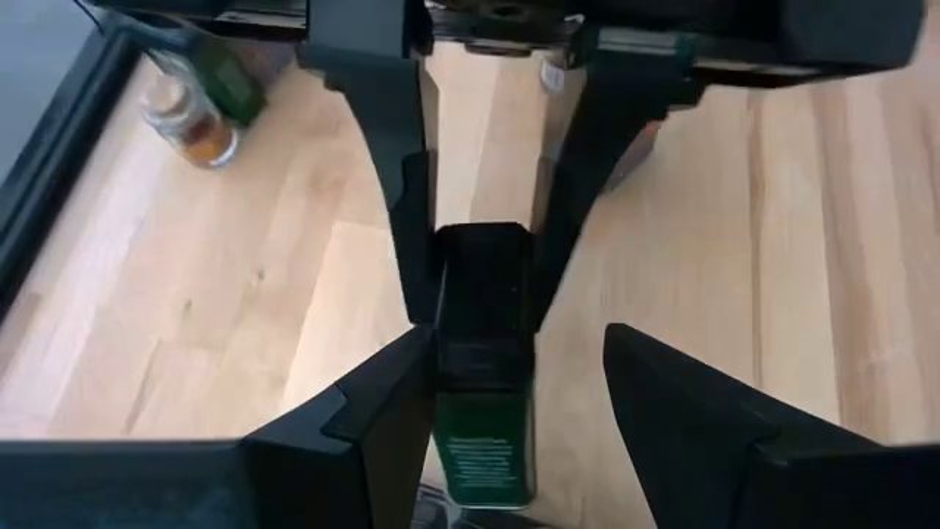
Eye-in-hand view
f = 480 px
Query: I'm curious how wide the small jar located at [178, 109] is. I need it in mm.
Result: 38 millimetres
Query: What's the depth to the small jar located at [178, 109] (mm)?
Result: 308 millimetres
